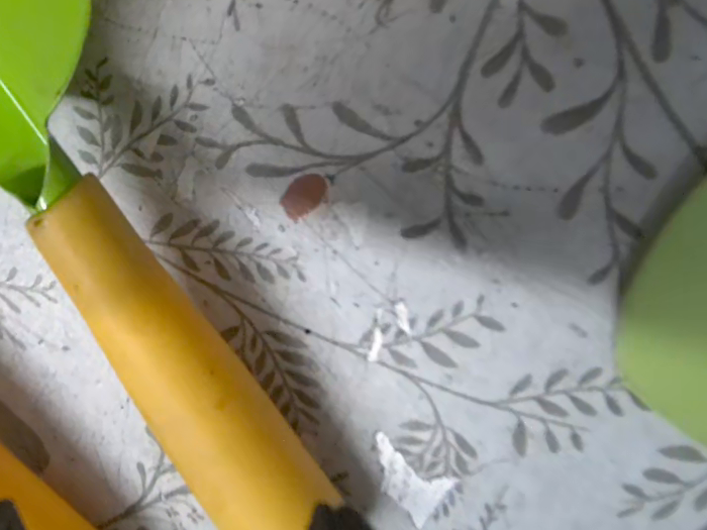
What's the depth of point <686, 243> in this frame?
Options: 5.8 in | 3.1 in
5.8 in
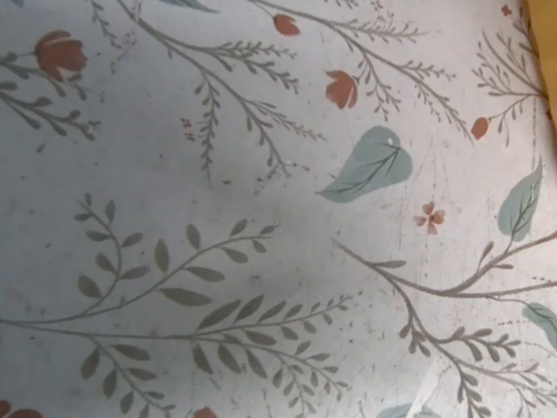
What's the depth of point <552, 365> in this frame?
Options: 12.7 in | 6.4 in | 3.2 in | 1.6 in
6.4 in
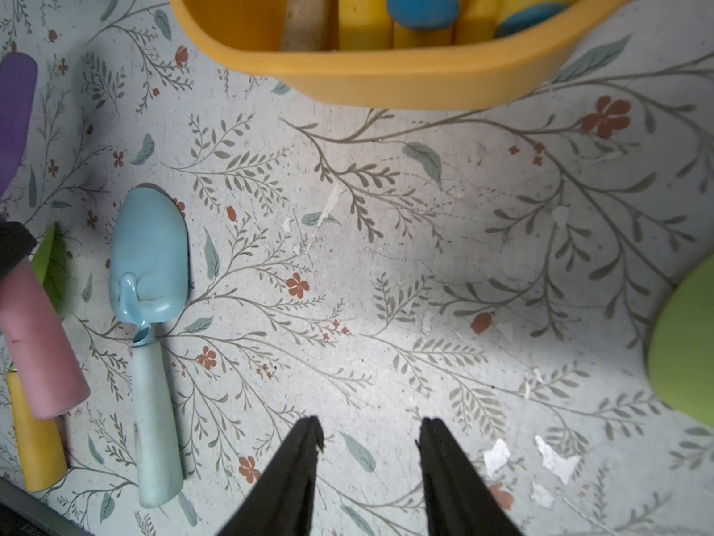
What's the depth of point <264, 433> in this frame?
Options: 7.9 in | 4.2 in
7.9 in
